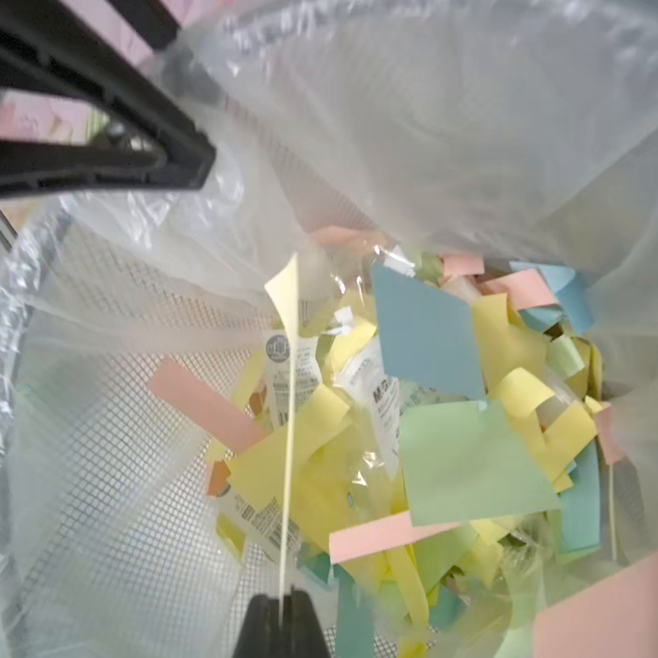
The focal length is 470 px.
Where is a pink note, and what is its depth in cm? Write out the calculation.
Pixel: (176, 386)
Opposite edges: (155, 371), (255, 442)
Apparent size = sqrt((255 - 155)^2 + (442 - 371)^2) = 123 px
Physical size: about 5.7 cm
Depth = focal length * physical size / apparent size = 470 * 5.7 / 123 = 21.8 cm
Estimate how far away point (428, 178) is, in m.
0.170
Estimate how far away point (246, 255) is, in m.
0.197
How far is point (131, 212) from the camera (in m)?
0.158
